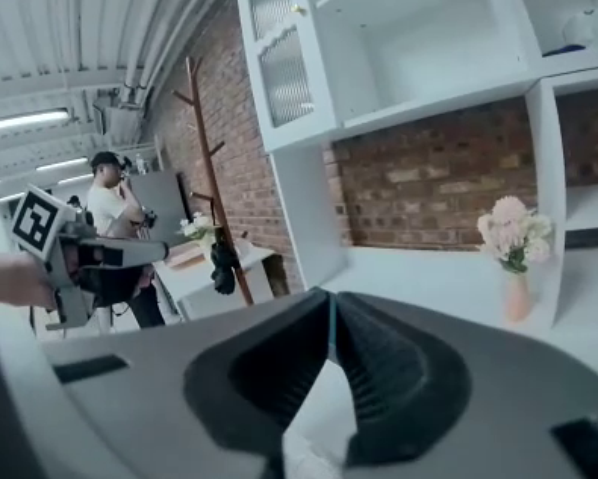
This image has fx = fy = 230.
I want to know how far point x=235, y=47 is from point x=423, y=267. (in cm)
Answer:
about 150.6 centimeters
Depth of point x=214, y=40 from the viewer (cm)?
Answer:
about 117.5 centimeters
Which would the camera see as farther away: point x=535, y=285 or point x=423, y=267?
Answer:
point x=423, y=267
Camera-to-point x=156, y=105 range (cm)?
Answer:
about 243.9 centimeters
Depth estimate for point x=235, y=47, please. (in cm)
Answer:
about 105.2 centimeters
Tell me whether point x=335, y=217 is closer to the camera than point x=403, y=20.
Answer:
nope
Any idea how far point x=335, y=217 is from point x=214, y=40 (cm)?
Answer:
about 148.5 centimeters
